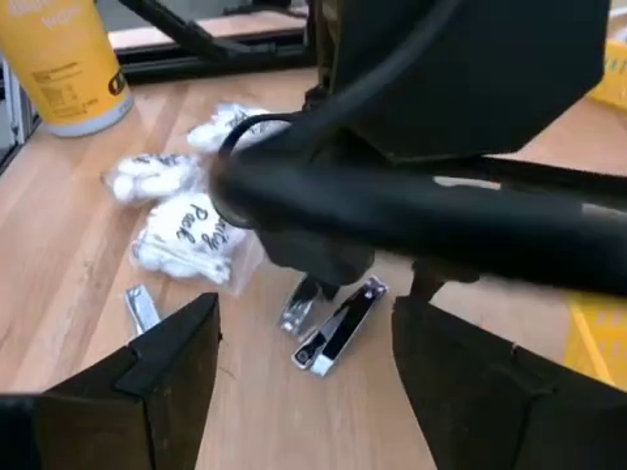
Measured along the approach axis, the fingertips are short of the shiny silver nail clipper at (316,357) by 0.123 m.
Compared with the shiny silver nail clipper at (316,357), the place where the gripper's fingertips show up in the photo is higher.
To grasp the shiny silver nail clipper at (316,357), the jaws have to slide right.
